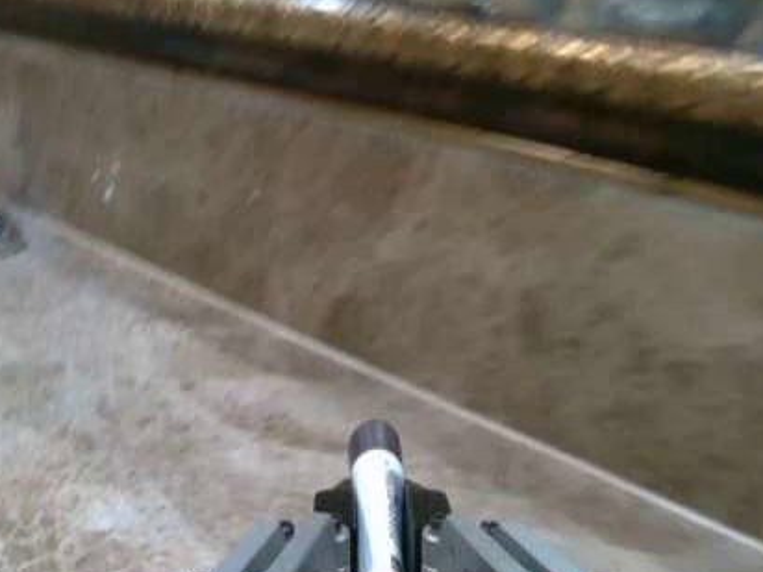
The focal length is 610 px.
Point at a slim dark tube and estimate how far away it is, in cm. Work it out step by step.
Position in the image: (376, 508)
Endpoints: (351, 501), (405, 497)
Apparent size = √((405 − 351)² + (501 − 497)²) = 54 px
True size ≈ 1.7 cm
Depth = focal length × true size ÷ apparent size = 610 × 1.7 ÷ 54 = 19.2 cm
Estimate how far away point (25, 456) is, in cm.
30.8
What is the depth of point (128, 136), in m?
0.502
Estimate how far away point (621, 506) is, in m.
0.326
